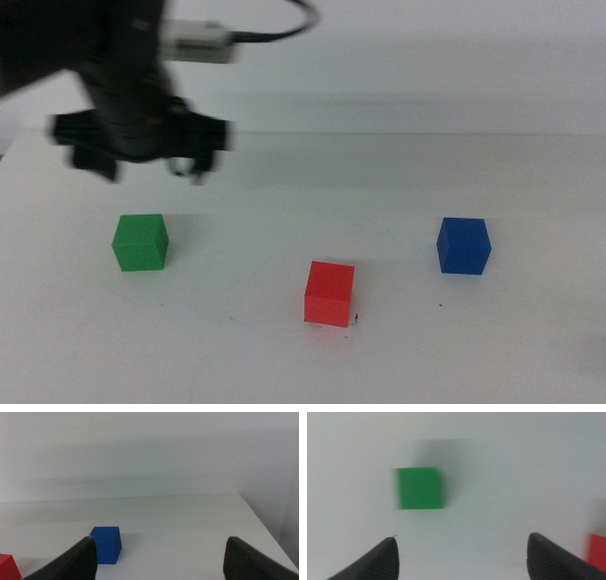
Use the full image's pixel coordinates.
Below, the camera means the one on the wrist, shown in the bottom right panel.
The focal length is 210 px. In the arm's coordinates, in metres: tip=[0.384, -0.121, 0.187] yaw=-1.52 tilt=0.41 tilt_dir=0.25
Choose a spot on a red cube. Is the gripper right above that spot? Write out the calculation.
Red cube: at (596, 551)
Going straight down, the gripper lands at: (471, 520)
Error right in the image ≈ 0.151 m
Error up in the image ≈ -0.044 m
Image right, in the arm's axes = (cos(yaw), sin(yaw)) = (cos(-1.52), sin(-1.52)) = (0.051, -0.999)
Image up, in the arm's axes = (-sin(yaw), cos(yaw)) = (0.999, 0.051)
Move = error right × image right + error up × image up = 0.151 × (0.051, -0.999) + (-0.044) × (0.999, 0.051) = (-0.036, -0.153) m
Target = tip + move = (0.384, -0.121) + (-0.036, -0.153) = (0.348, -0.274) m
Length of the move = √((-0.036)² + (-0.153)²) = 0.157 m
Lined up (within 0.02 m)? 0.157 ≥ 0.02, so no
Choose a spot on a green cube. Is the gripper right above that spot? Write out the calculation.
Green cube: at (420, 488)
Going straight down, the gripper lands at: (471, 520)
Error right in the image ≈ -0.056 m
Error up in the image ≈ 0.042 m
Image right, in the arm's axes = (cos(yaw), sin(yaw)) = (cos(-1.52), sin(-1.52)) = (0.051, -0.999)
Image up, in the arm's axes = (-sin(yaw), cos(yaw)) = (0.999, 0.051)
Move = error right × image right + error up × image up = -0.056 × (0.051, -0.999) + 0.042 × (0.999, 0.051) = (0.039, 0.058) m
Target = tip + move = (0.384, -0.121) + (0.039, 0.058) = (0.423, -0.063) m
Length of the move = √(0.039² + 0.058²) = 0.070 m
Lined up (within 0.02 m)? 0.070 ≥ 0.02, so no
